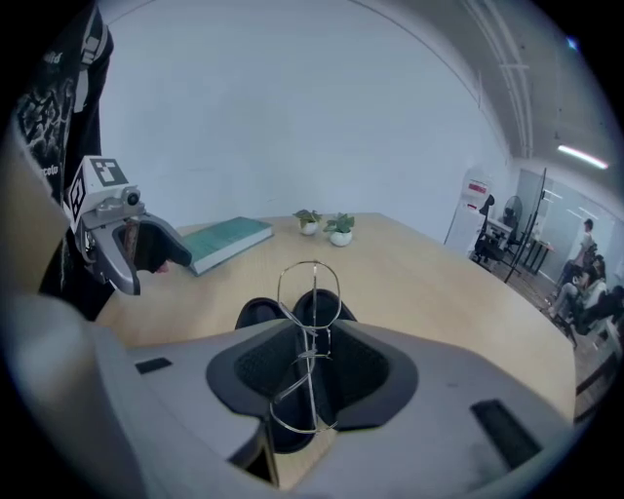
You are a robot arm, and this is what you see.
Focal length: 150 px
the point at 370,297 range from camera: 24cm
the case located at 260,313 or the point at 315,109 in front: The case located at 260,313
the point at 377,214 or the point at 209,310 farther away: The point at 377,214
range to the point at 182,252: 17cm
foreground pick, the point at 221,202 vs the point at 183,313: The point at 183,313
